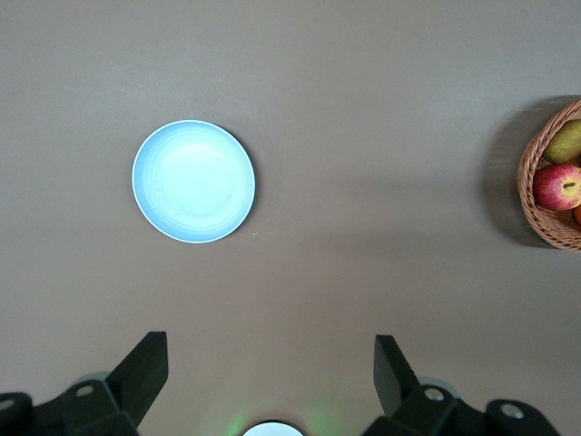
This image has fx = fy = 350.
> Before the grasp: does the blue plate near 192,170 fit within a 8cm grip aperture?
no
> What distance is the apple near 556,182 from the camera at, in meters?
approx. 0.513m
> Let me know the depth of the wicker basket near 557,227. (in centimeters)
approx. 56.6cm
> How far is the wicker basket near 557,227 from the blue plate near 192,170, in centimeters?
approx. 60.3cm
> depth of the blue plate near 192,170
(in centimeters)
approx. 58.1cm
